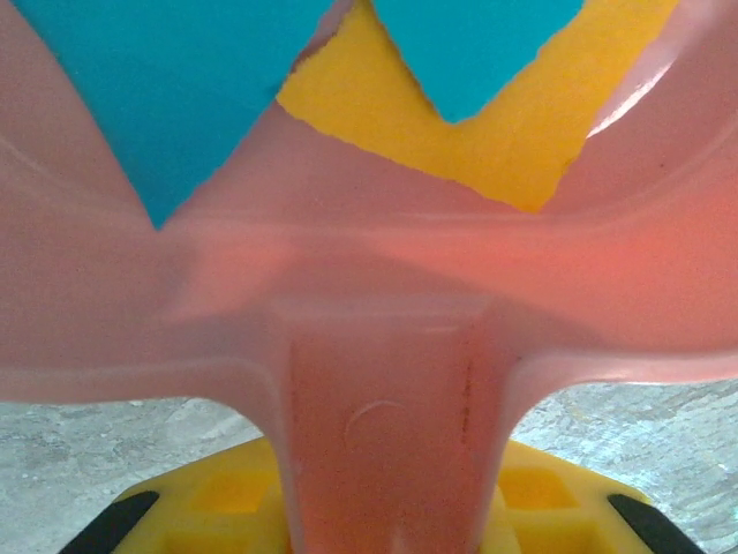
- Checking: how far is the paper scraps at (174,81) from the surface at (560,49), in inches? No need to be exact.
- approx. 2 in
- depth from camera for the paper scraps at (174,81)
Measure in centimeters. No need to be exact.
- approx. 6 cm
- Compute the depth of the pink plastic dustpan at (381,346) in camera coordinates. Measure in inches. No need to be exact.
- approx. 2 in
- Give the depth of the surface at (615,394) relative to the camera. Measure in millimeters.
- approx. 118 mm
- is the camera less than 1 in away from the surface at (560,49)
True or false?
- false
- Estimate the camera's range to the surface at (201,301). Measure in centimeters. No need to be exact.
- approx. 6 cm
